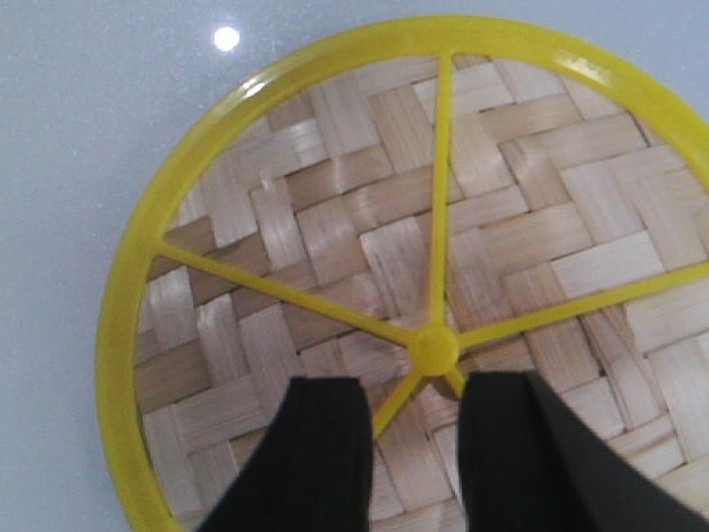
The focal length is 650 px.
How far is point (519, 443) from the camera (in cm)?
9.4
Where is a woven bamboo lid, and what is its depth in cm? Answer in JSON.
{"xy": [486, 199], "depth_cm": 19.4}
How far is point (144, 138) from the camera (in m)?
0.238
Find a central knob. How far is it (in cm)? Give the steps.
Position in the image: (433, 347)
Edge pixels: (433, 324), (433, 376)
Span in pixels = 376 − 324 = 52 px
Physical span ≈ 1.4 cm
Depth = focal length × physical span / span in pixels = 650 × 1.4 / 52 = 17.5 cm
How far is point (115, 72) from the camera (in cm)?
24.2
